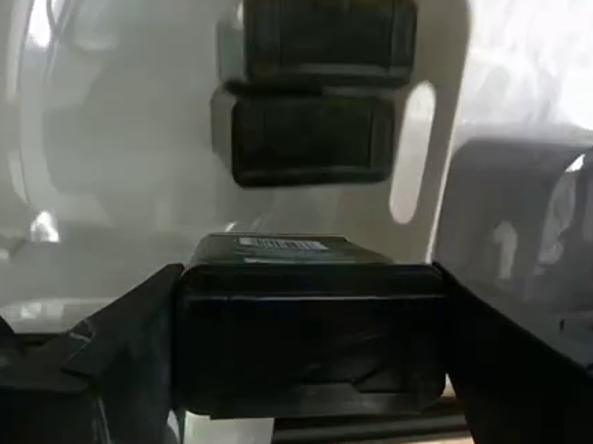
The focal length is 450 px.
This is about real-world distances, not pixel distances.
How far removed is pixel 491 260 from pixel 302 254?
14.6 centimetres

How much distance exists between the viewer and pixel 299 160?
0.151m

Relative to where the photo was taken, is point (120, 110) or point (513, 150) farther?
point (513, 150)

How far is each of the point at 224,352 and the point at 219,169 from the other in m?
0.147

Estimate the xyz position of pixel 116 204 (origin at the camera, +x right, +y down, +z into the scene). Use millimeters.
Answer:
(-88, -9, 215)

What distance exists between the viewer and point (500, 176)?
8.82 inches

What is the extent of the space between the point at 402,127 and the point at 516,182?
0.246 ft

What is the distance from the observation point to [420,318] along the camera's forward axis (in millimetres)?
95

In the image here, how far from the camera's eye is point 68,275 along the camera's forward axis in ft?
0.627

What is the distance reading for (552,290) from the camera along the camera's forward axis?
1.031 ft

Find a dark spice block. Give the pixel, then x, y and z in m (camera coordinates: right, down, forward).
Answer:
[311, 331], at (0.003, 0.022, 0.092)

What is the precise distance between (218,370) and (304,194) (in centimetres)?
15.7

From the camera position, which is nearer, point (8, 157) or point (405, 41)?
point (405, 41)

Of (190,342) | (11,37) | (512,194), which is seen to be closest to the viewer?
(190,342)

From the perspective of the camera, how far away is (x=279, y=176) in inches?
5.98

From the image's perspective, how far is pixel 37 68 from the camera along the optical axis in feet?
0.623

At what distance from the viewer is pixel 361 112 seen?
15.3 centimetres

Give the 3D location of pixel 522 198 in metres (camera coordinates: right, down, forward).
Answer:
(0.102, -0.011, 0.207)
